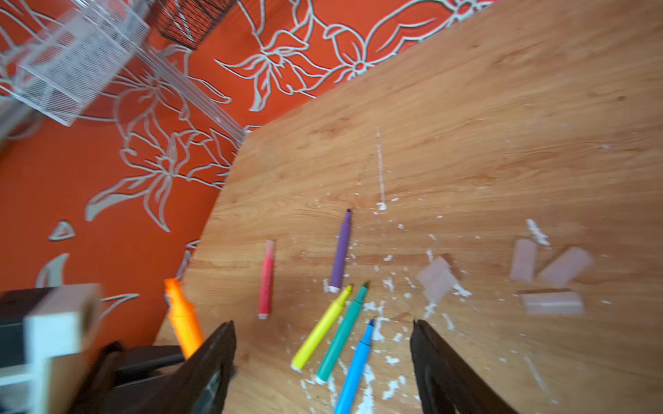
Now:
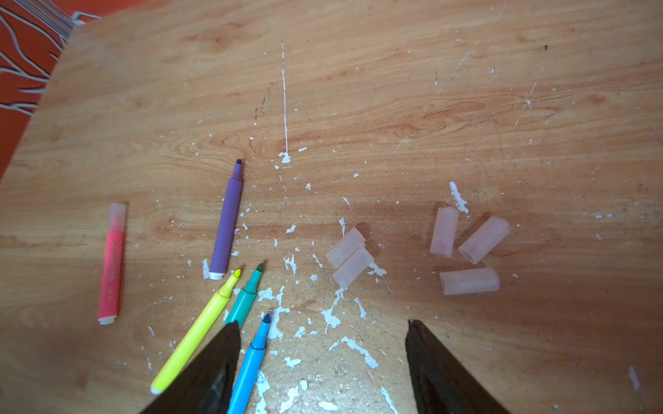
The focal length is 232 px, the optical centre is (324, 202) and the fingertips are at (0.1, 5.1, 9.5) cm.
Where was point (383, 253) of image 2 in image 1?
[467, 278]
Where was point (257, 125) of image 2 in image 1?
[360, 184]
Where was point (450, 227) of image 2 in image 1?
[529, 257]
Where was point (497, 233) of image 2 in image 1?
[578, 262]
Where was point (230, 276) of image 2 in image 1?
[342, 291]
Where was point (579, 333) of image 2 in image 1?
out of view
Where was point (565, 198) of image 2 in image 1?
[659, 230]
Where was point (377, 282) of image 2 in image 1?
[463, 301]
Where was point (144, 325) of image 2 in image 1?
[285, 322]
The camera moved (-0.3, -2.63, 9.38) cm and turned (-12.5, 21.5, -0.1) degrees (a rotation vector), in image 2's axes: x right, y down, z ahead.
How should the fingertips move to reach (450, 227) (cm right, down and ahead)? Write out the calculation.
Match in image 1: (529, 257)
Lens distortion: small
With the camera's turn undone = (529, 257) rotated by (12.5, -21.5, 0.1) degrees = (405, 199)
Disparity in x = 405 - 450 = -45 px
Pixels from centre = 405 - 324 = 81 px
Depth = (focal length * move right - pixels from centre * move ahead) / disparity = (232 * (-0.3) - 81 * 9.38) / (-45) = (-69.6 - 759.78) / (-45) = -829.38 / (-45) = 18.4 cm
Right of the camera = (x - centre x) * depth / focal length = (450 - 324) * 18.4 / 232 = 10.0 cm
Down from the camera = (y - centre y) * depth / focal length = (227 - 202) * 18.4 / 232 = 2.0 cm
Offset = (right, down, depth) - fingertips = (10.0, 2.0, 18.4) - (0.1, 5.1, 9.5) = (9.9, -3.1, 8.9) cm
Between the fingers? no
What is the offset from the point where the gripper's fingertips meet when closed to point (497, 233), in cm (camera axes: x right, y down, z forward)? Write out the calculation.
Match in image 1: (578, 262)
Lens distortion: small
With the camera's turn undone = (578, 262) rotated by (12.5, -21.5, 0.1) degrees = (434, 202)
Disparity in x = 434 - 497 = -63 px
Pixels from centre = 434 - 324 = 110 px
Depth = (focal length * move right - pixels from centre * move ahead) / disparity = (232 * (-0.3) - 110 * 9.38) / (-63) = (-69.6 - 1031.8) / (-63) = -1101.4 / (-63) = 17.5 cm
Right of the camera = (x - centre x) * depth / focal length = (497 - 324) * 17.5 / 232 = 13.0 cm
Down from the camera = (y - centre y) * depth / focal length = (233 - 202) * 17.5 / 232 = 2.3 cm
Offset = (right, down, depth) - fingertips = (13.0, 2.3, 17.5) - (0.1, 5.1, 9.5) = (12.9, -2.8, 8.0) cm
Between the fingers? no
